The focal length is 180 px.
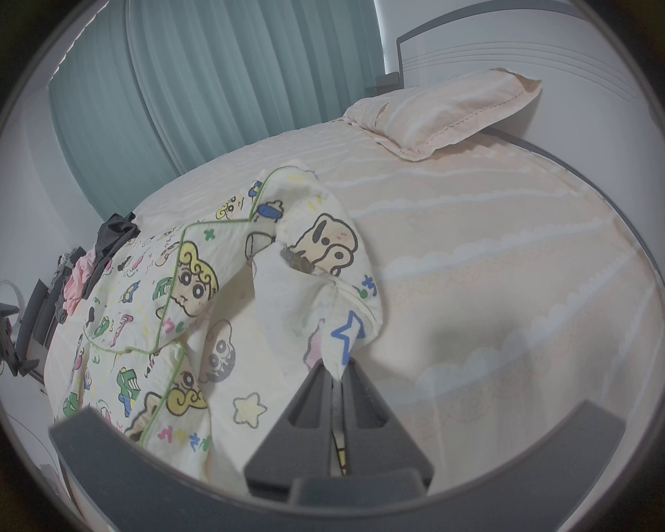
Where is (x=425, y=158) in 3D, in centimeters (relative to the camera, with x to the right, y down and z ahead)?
(15.9, -18.2, 25.6)

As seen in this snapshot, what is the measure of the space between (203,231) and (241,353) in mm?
86

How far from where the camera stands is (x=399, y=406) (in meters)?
0.068

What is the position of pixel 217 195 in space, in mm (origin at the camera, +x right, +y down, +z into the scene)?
(-240, -148, 321)

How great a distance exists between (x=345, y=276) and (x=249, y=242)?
0.069 meters

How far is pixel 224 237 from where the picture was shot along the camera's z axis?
11.2 centimetres

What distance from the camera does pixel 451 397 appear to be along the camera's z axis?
0.065 m

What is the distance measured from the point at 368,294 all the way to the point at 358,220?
9.3 cm

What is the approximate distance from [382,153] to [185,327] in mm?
365

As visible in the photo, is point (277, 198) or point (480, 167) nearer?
point (277, 198)

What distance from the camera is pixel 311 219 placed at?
10.6 cm

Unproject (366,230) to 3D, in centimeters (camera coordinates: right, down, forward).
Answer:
(3.1, -3.2, 15.7)

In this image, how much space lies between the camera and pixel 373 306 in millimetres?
96

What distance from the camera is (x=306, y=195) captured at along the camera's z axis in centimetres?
10.9

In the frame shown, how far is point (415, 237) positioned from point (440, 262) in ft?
0.104

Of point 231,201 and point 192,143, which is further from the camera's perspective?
point 192,143

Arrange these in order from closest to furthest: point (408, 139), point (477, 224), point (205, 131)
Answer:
1. point (477, 224)
2. point (408, 139)
3. point (205, 131)

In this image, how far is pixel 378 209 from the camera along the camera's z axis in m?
0.175

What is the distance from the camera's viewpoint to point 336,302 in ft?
0.322

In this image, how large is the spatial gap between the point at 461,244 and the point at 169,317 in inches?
8.89

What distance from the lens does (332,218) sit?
104mm

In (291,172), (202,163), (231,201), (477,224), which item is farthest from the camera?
(202,163)
